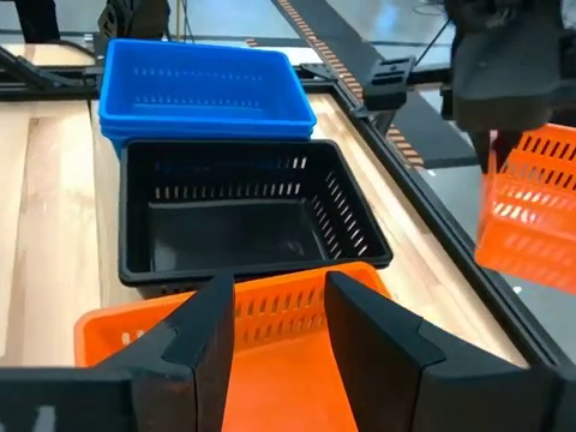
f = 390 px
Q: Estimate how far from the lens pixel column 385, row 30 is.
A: roughly 355.3 cm
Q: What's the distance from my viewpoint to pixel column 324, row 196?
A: roughly 30.6 cm
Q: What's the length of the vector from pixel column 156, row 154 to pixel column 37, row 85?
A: roughly 44.6 cm
